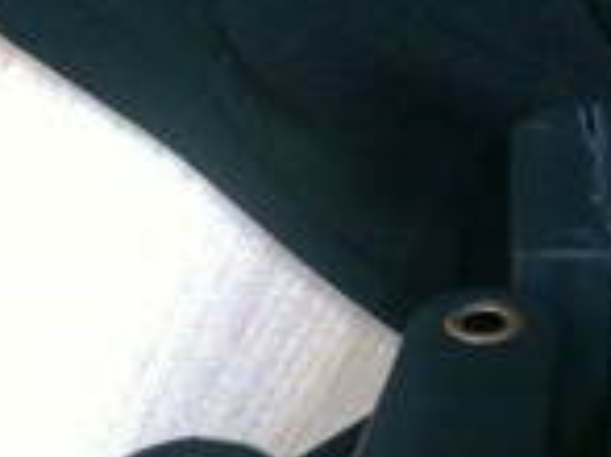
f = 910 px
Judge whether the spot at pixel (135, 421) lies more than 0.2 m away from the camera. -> No.
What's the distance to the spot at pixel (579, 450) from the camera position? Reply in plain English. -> That's 0.083 m.
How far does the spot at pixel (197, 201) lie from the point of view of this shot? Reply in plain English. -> I'd say 0.122 m.
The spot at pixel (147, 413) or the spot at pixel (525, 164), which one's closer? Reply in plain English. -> The spot at pixel (525, 164) is closest.
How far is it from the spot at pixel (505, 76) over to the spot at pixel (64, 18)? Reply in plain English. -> roughly 0.054 m
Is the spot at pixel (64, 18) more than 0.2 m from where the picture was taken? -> No.
